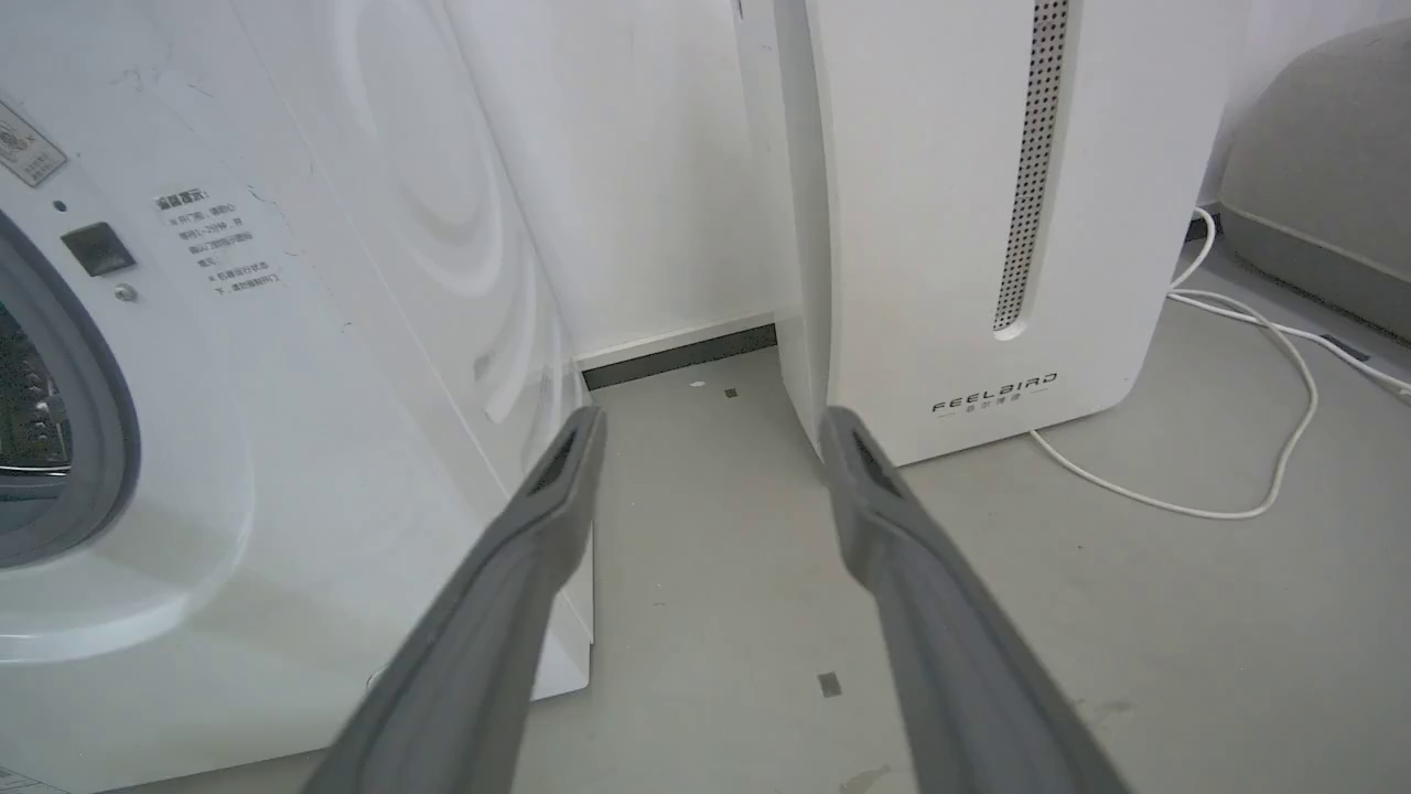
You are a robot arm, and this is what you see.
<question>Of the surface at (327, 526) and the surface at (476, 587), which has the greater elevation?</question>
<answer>The surface at (476, 587)</answer>
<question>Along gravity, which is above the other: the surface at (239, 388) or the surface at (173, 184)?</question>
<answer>The surface at (173, 184)</answer>
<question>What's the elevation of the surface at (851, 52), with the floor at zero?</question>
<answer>Approx. 0.461 m</answer>
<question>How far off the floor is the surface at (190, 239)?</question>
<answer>Approx. 0.481 m</answer>
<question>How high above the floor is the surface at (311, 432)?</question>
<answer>Approx. 0.372 m</answer>
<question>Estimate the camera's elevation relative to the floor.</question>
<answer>Approx. 0.522 m</answer>
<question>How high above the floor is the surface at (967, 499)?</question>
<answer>Approx. 0.000 m</answer>
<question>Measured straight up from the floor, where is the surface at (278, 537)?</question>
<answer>Approx. 0.306 m</answer>
